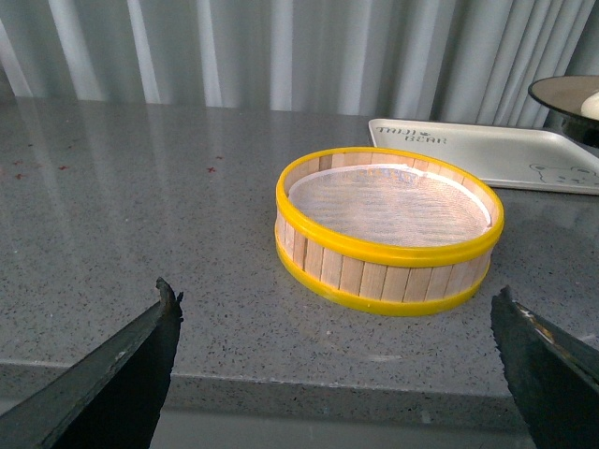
Question: What's the distance from the claw tips to the yellow-rimmed steamer basket @ column 367, row 275 (centimetres)? Return JSON.
Answer: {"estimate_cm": 20.4}

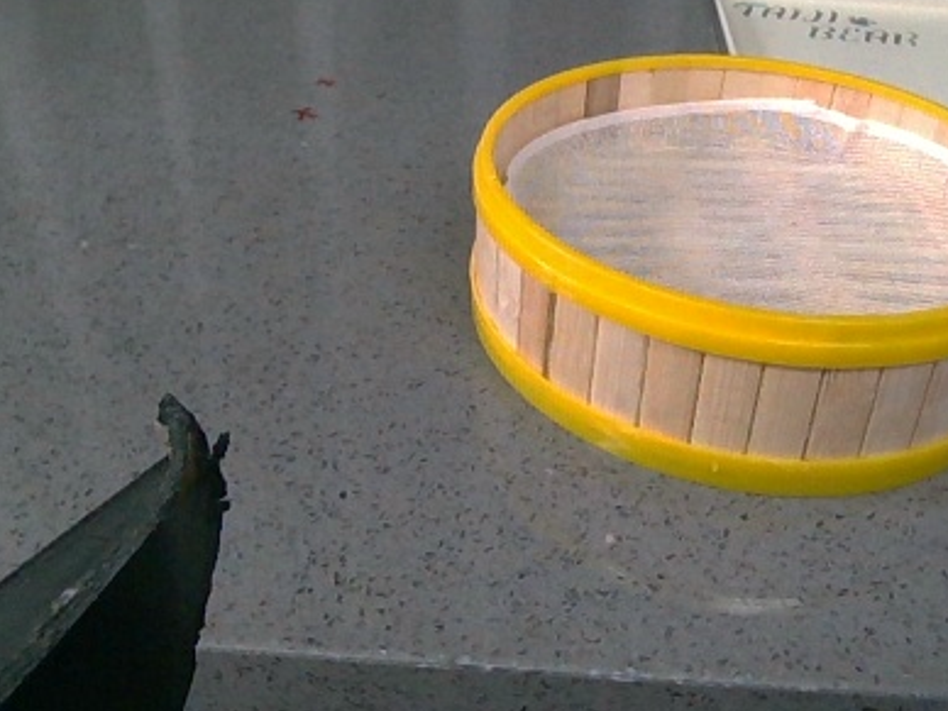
Question: What's the distance from the claw tips to the yellow-rimmed steamer basket @ column 758, row 397 (centimetres)? Return JSON.
Answer: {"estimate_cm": 20.6}

